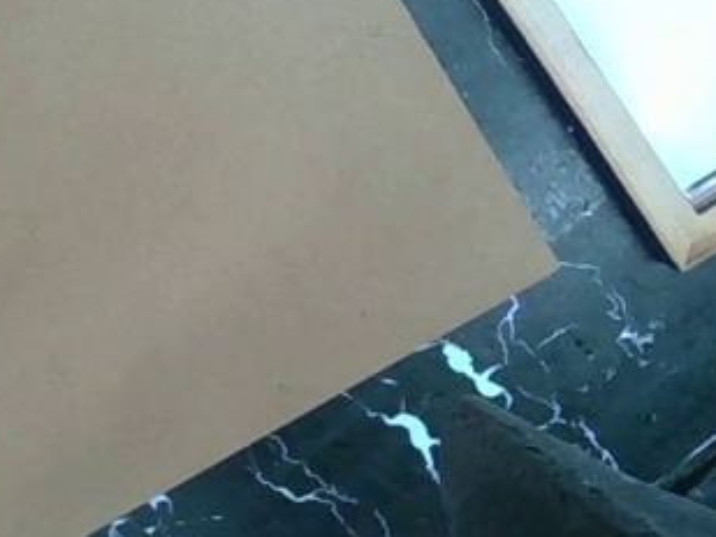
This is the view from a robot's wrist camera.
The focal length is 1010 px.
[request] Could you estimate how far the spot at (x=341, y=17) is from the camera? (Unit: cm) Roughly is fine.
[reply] 38 cm
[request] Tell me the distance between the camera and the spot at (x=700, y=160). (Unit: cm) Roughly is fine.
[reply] 40 cm
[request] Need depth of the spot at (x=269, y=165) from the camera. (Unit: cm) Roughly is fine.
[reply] 39 cm
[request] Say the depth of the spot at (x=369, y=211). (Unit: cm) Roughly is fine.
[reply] 39 cm
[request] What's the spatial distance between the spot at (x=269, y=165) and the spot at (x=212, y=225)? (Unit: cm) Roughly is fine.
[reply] 3 cm
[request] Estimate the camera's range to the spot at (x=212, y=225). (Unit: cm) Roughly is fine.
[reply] 39 cm
